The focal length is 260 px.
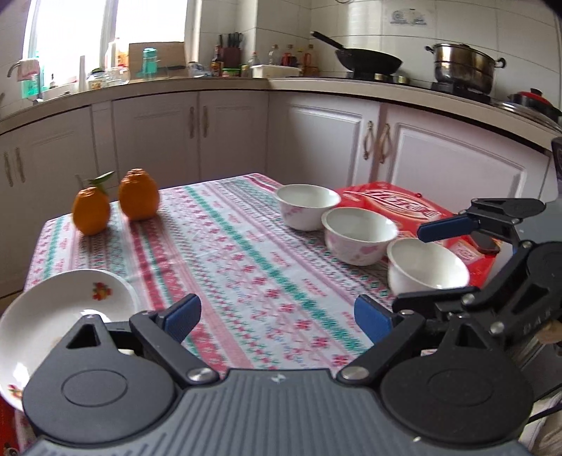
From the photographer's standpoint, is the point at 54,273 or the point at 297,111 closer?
the point at 54,273

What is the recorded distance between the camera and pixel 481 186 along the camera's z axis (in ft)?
1.92

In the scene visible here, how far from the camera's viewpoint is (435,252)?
0.31m

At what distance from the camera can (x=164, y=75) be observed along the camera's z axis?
114.0 cm

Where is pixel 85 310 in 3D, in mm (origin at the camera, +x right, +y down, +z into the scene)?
(-209, 81, 220)

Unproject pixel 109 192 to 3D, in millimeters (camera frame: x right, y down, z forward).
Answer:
(-701, -182, 918)

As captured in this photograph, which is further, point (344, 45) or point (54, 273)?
point (344, 45)

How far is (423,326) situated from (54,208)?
118.8 cm

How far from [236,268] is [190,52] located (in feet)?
5.30

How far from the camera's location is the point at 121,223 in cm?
42.0

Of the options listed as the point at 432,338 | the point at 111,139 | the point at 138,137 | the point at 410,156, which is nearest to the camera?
the point at 432,338

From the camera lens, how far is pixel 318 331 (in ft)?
0.84

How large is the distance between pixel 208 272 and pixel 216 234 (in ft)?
0.31

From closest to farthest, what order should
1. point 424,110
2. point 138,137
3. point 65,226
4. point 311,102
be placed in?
point 65,226
point 424,110
point 138,137
point 311,102

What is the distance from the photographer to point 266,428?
4.1 centimetres

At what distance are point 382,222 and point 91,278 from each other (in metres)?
0.40

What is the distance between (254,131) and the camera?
123.7 centimetres

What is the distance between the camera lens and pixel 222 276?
0.32 m

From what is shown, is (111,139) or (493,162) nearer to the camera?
(493,162)

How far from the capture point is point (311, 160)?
3.644 feet

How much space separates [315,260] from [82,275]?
304 mm

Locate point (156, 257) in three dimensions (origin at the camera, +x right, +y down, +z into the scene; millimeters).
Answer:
(-174, 31, 346)

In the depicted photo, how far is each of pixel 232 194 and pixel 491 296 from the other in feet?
1.71
